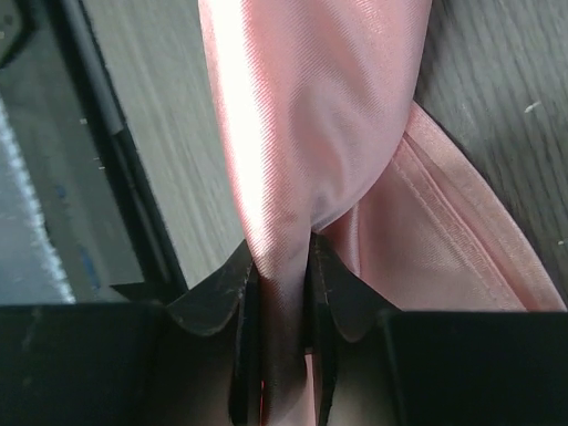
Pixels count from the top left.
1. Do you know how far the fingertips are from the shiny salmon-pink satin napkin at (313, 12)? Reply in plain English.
From the end effector fingertips to the shiny salmon-pink satin napkin it is 7.9 centimetres.
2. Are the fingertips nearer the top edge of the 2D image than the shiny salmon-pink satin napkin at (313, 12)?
No.
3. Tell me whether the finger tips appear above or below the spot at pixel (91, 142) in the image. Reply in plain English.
The finger tips appear below the spot at pixel (91, 142) in the image.
